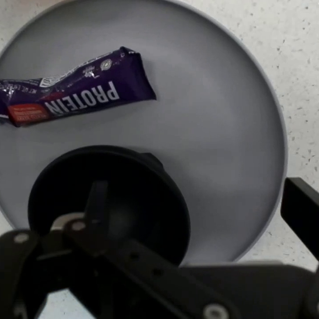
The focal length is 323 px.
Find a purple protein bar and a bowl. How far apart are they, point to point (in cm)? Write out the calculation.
Purple protein bar: pixel (79, 94), depth: about 24.7 cm
Bowl: pixel (143, 200), depth: about 22.9 cm
Offset in the image plane: about 9.2 cm
Depth offset = 24.7 - 22.9 = 1.8 cm
Total distance = sqrt(offset in the image plane^2 + depth offset^2) = sqrt(9.2^2 + 1.8^2) = 9.4 cm
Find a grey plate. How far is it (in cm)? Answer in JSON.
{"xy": [225, 111], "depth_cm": 25.6}
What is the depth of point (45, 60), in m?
0.271
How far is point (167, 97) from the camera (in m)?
0.262
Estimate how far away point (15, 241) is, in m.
0.104
